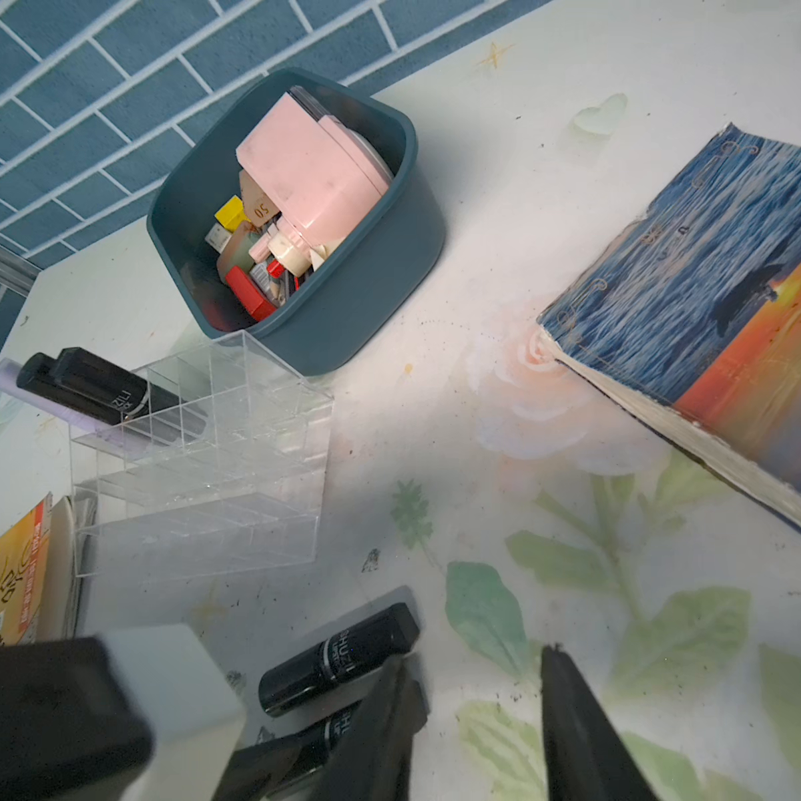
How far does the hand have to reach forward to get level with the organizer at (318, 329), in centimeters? 19.1 centimeters
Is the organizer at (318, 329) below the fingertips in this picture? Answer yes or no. No
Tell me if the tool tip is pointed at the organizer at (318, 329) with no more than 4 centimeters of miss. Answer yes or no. No
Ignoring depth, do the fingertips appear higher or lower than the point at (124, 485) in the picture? Lower
